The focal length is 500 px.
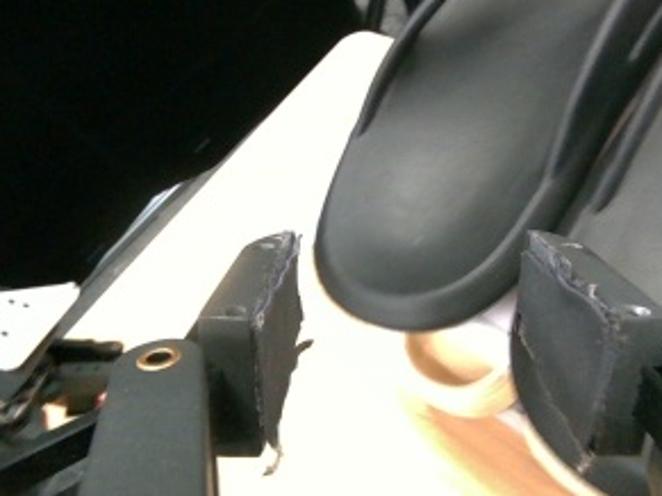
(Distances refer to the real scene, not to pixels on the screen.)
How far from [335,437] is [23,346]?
0.199m

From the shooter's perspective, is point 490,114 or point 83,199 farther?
point 83,199

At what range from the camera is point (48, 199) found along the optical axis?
117.1cm

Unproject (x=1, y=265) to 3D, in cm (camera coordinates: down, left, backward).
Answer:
(3.8, 74.5, -117.9)

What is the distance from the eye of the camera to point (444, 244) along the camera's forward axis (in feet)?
0.589

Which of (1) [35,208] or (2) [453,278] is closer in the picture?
(2) [453,278]

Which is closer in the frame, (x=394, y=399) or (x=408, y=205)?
(x=408, y=205)

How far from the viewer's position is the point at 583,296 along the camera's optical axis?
76 mm

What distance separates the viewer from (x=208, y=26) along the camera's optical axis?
3.925 feet

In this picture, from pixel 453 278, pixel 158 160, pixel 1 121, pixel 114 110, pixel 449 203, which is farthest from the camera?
pixel 158 160

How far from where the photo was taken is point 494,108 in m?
0.199

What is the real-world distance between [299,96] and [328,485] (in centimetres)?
39.4

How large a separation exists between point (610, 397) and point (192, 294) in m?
0.435

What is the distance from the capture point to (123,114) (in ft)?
3.863

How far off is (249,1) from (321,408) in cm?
114.7

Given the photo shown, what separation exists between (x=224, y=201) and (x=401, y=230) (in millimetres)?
356

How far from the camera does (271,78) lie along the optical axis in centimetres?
137.7

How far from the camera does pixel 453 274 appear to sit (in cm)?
16.9

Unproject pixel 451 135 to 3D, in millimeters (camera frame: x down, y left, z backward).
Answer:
(-47, -50, -201)

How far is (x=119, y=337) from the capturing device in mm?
480

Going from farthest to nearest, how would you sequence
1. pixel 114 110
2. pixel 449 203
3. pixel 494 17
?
1. pixel 114 110
2. pixel 494 17
3. pixel 449 203

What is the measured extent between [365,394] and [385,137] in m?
0.208

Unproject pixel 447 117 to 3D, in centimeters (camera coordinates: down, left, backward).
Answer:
(-5.6, -5.0, -20.7)
